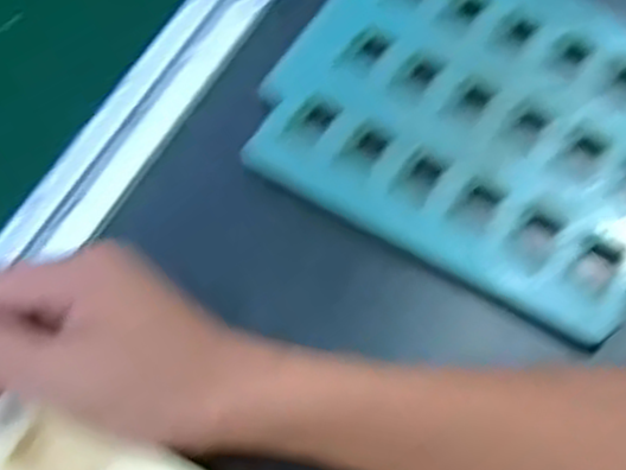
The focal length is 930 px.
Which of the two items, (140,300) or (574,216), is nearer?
(140,300)

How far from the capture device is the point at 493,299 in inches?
17.35

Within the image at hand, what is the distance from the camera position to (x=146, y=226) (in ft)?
1.540

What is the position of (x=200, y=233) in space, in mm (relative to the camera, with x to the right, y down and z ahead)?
(-56, -1, 472)

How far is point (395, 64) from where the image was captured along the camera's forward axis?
508 millimetres

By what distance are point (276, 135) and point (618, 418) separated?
0.228 metres

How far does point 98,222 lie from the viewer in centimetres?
45.9

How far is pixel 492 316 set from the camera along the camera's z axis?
445 millimetres

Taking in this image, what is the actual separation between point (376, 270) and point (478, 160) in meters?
0.077

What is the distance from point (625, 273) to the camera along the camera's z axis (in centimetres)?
44.5

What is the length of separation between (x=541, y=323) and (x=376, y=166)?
0.114 m

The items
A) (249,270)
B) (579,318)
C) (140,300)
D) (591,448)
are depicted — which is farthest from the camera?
(249,270)

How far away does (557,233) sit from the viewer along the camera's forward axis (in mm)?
455

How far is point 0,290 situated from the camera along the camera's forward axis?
371mm

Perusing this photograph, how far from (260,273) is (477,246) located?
110 mm

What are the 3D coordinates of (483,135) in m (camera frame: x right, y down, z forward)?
(0.088, -0.051, 0.482)

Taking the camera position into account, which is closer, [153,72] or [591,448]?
[591,448]

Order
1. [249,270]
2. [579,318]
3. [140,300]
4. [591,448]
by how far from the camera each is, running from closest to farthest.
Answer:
1. [591,448]
2. [140,300]
3. [579,318]
4. [249,270]

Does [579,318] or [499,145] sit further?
[499,145]

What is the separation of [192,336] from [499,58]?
0.242 m

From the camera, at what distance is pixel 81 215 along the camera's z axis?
45.8cm

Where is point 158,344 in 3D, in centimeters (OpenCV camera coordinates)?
(-6.0, 4.3, 36.8)

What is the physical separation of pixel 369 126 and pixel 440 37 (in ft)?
0.233
